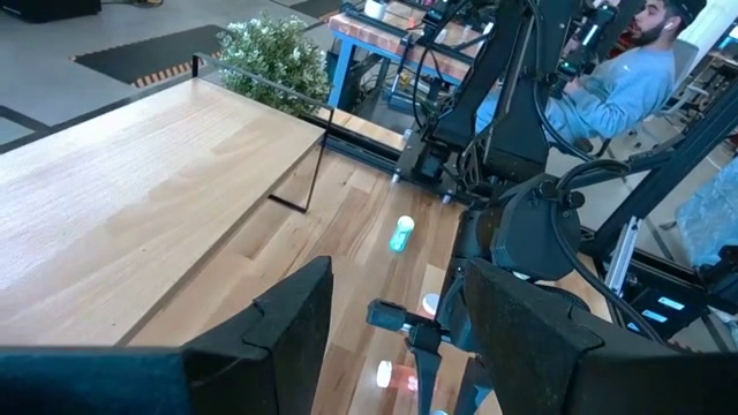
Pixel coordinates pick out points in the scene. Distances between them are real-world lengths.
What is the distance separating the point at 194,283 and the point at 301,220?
0.18 m

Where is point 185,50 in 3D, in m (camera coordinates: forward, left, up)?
(2.871, 1.445, 1.244)

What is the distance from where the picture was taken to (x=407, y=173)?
2.381 ft

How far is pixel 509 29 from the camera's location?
0.57m

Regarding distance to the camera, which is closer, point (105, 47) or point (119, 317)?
point (119, 317)

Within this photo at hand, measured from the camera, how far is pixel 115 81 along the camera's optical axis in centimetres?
227.5

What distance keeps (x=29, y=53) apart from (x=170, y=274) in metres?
2.93

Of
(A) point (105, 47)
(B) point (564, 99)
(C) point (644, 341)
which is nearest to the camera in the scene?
(C) point (644, 341)

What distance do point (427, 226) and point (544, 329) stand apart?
1.927 feet

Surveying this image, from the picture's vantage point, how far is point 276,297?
0.252ft

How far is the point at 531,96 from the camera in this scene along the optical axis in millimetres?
365

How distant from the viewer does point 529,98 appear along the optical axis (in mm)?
366

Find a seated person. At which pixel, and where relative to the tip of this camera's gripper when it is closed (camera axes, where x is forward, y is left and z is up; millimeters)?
[627, 81], offset (1619, -1189, 624)

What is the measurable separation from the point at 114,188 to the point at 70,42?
303.0 cm

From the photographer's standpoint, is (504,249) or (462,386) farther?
(462,386)

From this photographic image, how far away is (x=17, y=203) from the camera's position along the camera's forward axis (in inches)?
10.94

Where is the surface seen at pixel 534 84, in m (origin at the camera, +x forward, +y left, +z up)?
(0.366, -0.161, 0.124)

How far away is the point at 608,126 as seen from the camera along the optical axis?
1822 millimetres
